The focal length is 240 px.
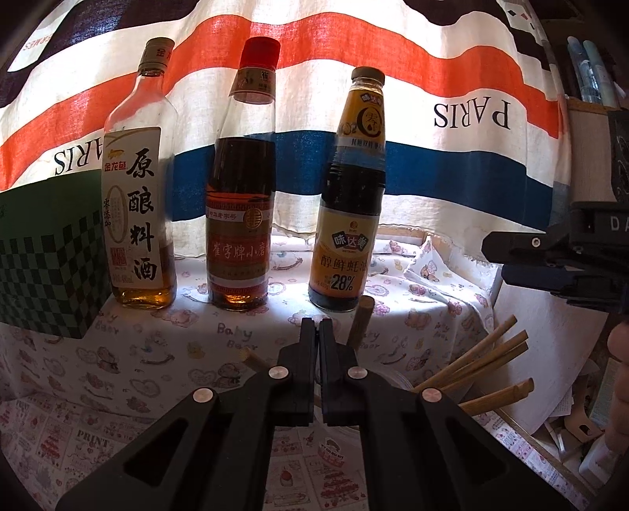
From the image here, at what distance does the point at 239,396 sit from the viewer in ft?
0.220

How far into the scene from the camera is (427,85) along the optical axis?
215 millimetres

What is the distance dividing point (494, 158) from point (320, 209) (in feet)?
0.631

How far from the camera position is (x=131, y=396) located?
18.0 cm

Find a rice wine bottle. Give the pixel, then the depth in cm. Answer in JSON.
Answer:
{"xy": [137, 219], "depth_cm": 15.8}

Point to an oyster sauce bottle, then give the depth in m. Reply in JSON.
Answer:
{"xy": [348, 219], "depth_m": 0.208}

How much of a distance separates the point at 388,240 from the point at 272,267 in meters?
0.199

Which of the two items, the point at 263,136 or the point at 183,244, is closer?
the point at 263,136

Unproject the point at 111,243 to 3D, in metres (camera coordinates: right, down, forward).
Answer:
(-0.177, -0.016, 0.157)

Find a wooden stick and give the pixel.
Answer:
(361, 320)

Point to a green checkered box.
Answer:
(47, 260)

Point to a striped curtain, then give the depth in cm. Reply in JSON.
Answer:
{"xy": [314, 79], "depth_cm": 18.3}

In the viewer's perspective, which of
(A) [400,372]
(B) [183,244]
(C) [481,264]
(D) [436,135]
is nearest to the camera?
(B) [183,244]

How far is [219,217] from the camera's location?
7.37 inches

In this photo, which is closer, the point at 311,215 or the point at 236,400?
the point at 236,400

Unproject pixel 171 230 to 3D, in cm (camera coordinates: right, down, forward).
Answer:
(-13.2, -2.9, 19.6)

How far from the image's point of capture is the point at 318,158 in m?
0.217

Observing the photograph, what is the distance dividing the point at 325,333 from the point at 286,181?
0.171 metres

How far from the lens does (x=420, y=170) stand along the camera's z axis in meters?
0.267

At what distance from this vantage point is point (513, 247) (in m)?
0.102

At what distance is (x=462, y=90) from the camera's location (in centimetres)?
19.6

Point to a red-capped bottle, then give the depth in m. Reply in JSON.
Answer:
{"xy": [243, 219], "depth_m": 0.190}

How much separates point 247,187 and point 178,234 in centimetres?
9.2
